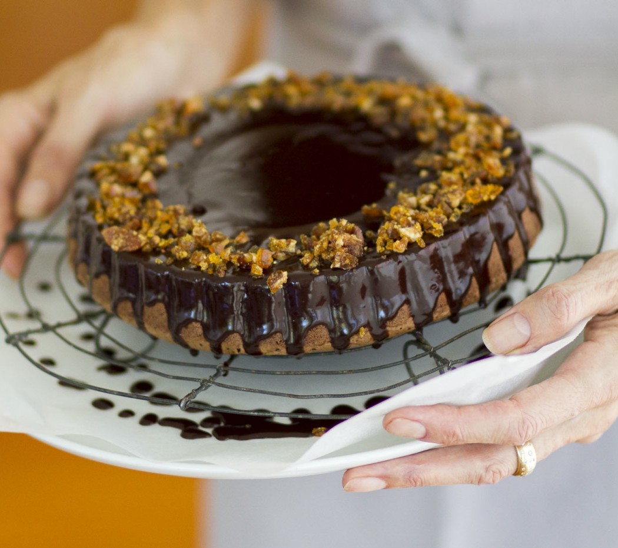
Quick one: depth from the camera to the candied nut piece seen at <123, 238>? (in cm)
about 41.3 centimetres

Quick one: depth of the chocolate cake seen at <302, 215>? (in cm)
about 42.5 centimetres

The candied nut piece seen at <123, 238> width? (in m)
about 0.009 metres

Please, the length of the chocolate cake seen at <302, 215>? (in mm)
about 193 millimetres

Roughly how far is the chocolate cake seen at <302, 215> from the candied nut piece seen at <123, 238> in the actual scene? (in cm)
about 7.4 centimetres

